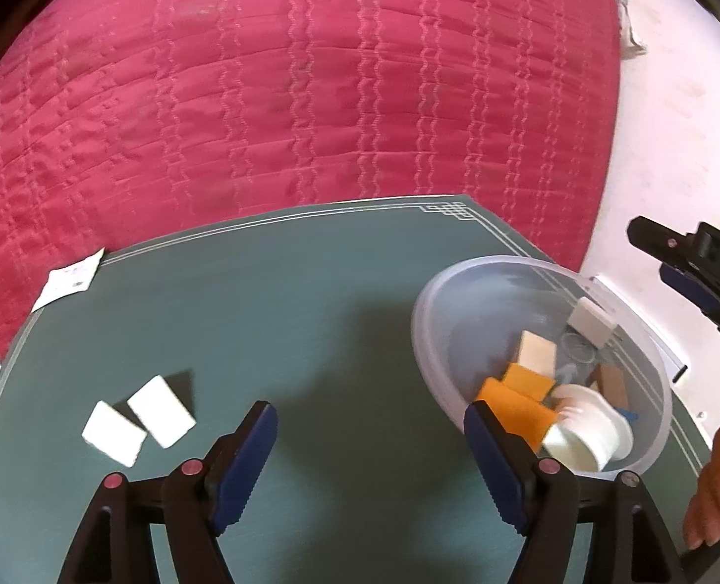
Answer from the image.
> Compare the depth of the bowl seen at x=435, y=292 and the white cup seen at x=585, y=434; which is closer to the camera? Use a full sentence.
Looking at the bowl seen at x=435, y=292 and the white cup seen at x=585, y=434, the camera sits closer to the white cup.
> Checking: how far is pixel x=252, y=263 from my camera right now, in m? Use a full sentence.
The estimated depth of pixel x=252, y=263 from the camera is 0.329 metres.
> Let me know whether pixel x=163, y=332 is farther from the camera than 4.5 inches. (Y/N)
Y
